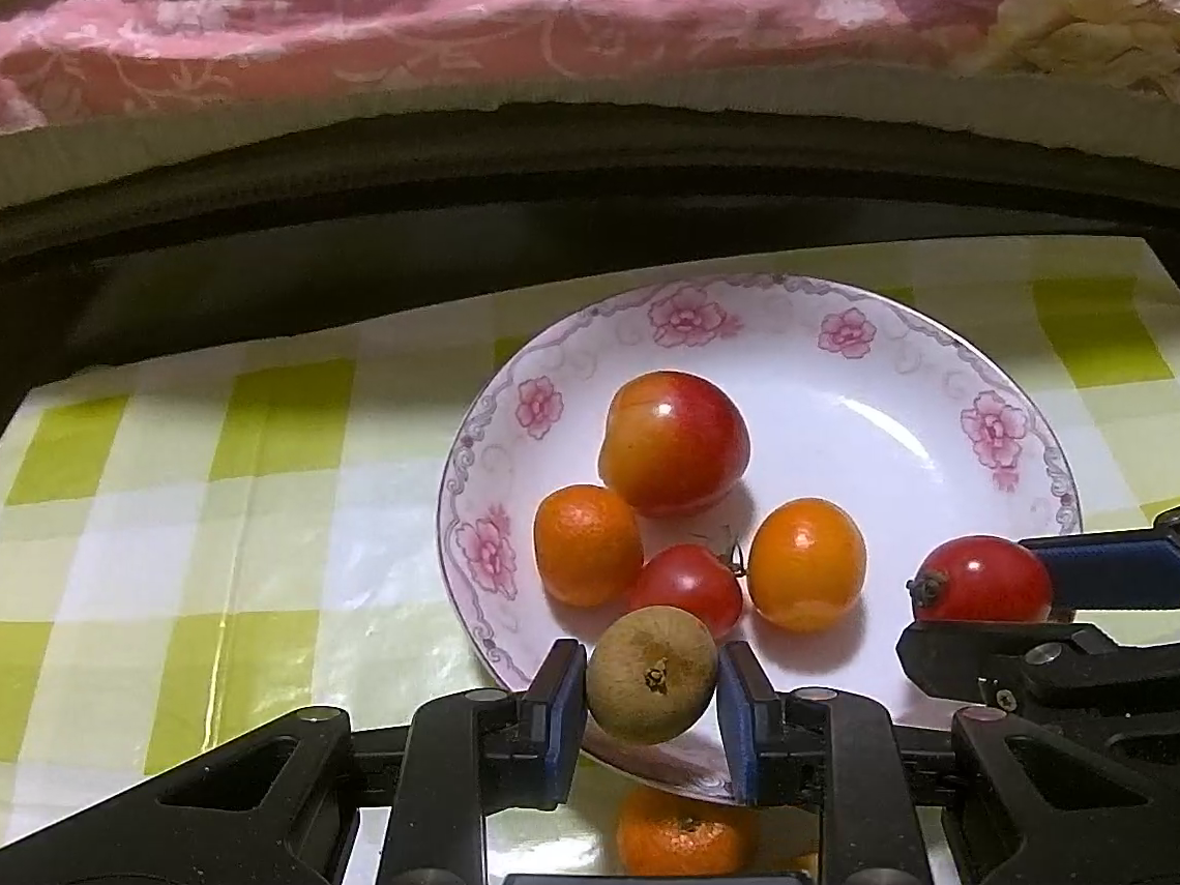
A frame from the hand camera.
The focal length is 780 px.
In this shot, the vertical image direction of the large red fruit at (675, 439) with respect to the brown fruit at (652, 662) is up.
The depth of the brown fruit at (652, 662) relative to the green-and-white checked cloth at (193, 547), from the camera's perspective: closer.
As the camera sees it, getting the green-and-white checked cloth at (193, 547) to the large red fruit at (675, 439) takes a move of 166 mm to the right, 34 mm up and 23 mm back.
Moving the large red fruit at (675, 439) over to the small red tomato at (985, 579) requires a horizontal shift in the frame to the right.
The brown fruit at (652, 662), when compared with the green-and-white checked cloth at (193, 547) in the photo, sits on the right.
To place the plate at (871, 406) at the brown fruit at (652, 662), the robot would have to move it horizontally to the left in the image.
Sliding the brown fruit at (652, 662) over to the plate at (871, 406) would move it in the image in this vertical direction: up.
